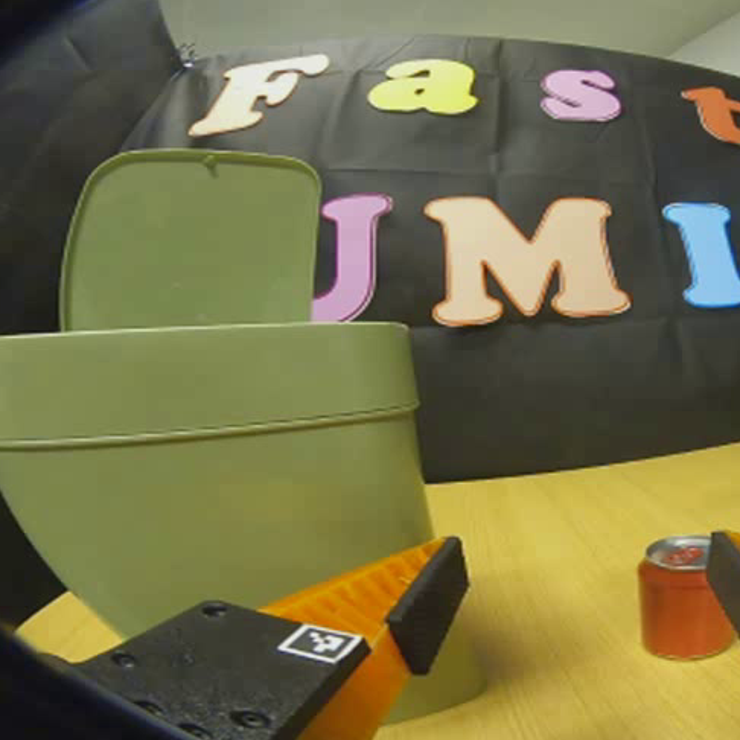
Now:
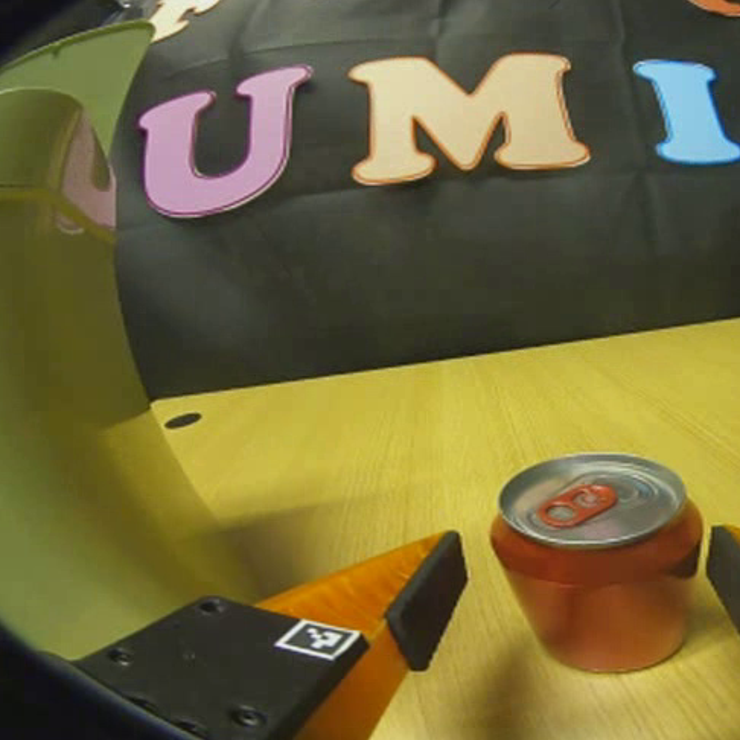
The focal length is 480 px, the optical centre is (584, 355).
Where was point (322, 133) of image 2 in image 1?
[402, 268]
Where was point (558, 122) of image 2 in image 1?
[603, 270]
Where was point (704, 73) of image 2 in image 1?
[721, 214]
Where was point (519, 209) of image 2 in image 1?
[573, 352]
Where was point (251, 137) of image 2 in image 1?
[338, 265]
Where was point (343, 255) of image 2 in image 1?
[416, 378]
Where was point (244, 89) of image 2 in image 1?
[329, 211]
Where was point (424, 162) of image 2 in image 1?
[493, 307]
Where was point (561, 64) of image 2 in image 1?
[602, 210]
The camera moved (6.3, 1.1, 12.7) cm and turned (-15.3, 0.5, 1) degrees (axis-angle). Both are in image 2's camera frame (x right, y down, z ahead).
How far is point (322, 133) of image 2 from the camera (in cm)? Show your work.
Match in image 1: (402, 268)
Lens distortion: too large to triangulate
Depth by eye ≈ 55.7 cm
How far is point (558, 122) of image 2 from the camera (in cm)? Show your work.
Match in image 1: (603, 270)
Lens distortion: too large to triangulate
Depth by eye ≈ 66.7 cm
